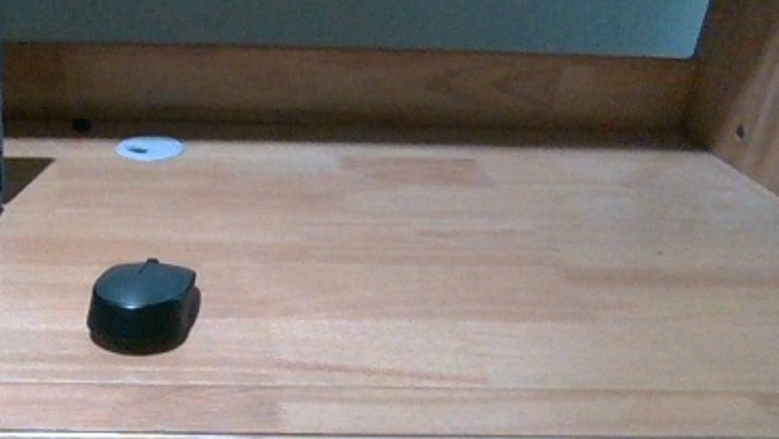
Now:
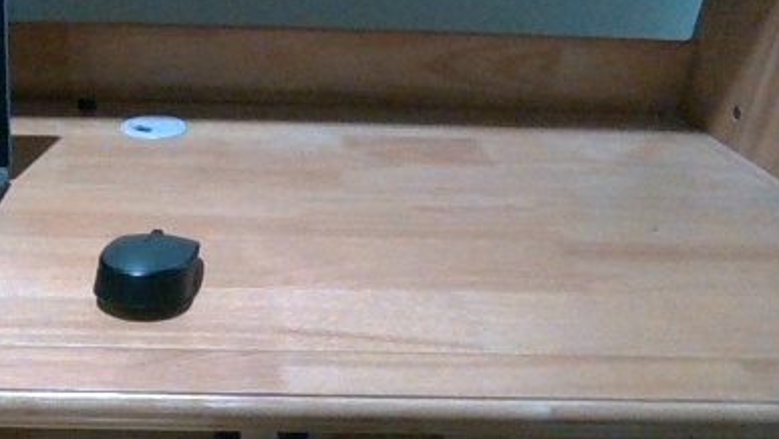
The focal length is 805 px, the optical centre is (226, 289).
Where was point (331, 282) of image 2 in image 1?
[330, 312]
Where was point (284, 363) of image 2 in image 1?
[283, 400]
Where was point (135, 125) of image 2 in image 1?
[130, 147]
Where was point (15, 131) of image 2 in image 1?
[8, 154]
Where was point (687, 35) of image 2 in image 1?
[689, 53]
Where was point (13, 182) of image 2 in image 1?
[5, 206]
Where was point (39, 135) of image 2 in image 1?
[32, 157]
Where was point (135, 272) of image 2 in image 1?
[130, 305]
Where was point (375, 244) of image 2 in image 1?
[375, 271]
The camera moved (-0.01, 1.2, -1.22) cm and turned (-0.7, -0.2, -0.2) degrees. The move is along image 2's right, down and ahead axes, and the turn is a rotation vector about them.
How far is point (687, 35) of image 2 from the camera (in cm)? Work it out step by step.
Same point in image 1: (689, 53)
Lens distortion: small
Corrected for the turn = (689, 53) rotated by (0.7, 0.2, 0.2) degrees = (695, 43)
Shift in x = 695 - 687 = 8 px, too small to triangulate
Depth by eye ≈ 83.8 cm
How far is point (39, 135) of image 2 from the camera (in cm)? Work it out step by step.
Same point in image 1: (32, 157)
Lens distortion: small
Corrected for the turn = (32, 157) rotated by (0.7, 0.2, 0.2) degrees = (35, 146)
Shift in y = 146 - 135 = 11 px
Pixels from centre = 146 - 289 = -143 px
Depth = (focal length × move down - pixels from centre × move ahead) / shift = (805 × 1.2 - (-143) × (-1.22)) / 11 = (966 - 174.46) / 11 = 791.54 / 11 = 72.0 cm
